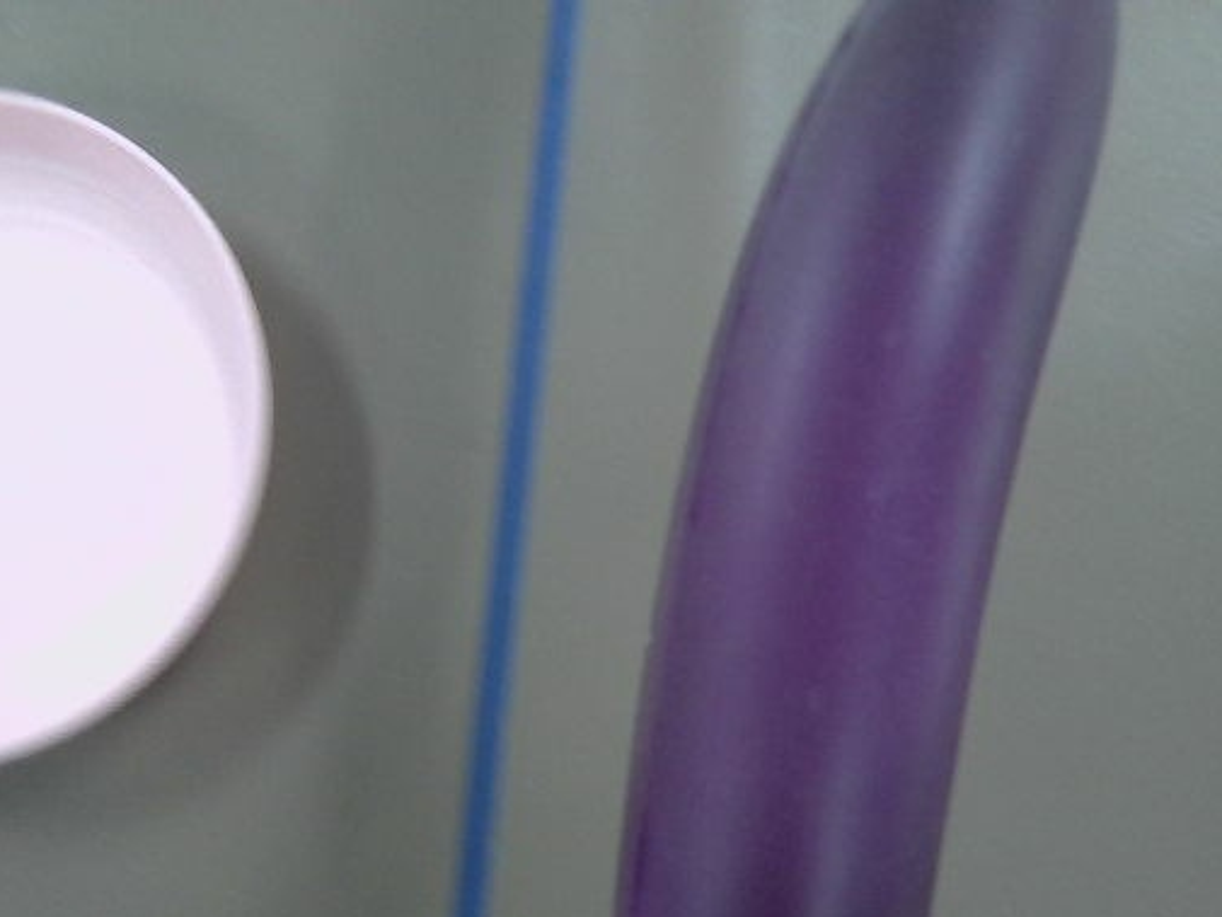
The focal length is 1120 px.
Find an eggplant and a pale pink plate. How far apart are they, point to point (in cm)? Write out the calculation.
Eggplant: at (840, 630), depth ≈ 8.2 cm
Pale pink plate: at (18, 434), depth ≈ 35.1 cm
Gap across the image ≈ 21.7 cm
Depth gap = 35.1 − 8.2 = 26.9 cm
Total distance = √(gap across the image² + depth gap²) = √(21.7² + 26.9²) = 34.6 cm
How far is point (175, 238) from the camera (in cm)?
34.4
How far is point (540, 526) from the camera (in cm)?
34.5
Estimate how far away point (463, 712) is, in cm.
33.8
